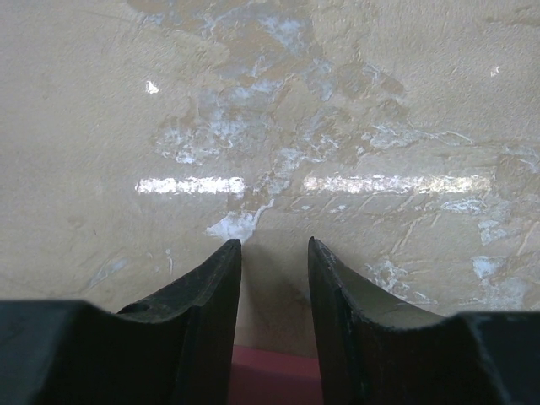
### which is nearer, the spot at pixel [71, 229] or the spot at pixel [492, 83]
The spot at pixel [492, 83].

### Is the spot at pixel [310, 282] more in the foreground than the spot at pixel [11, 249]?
Yes.

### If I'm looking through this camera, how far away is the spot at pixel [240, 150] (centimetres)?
Roughly 16.2 centimetres.

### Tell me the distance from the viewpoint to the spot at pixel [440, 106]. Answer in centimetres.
Roughly 15.1 centimetres.

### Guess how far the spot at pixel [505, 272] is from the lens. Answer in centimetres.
Roughly 14.0 centimetres.

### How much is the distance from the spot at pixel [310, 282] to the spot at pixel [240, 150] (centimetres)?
Roughly 7.1 centimetres.

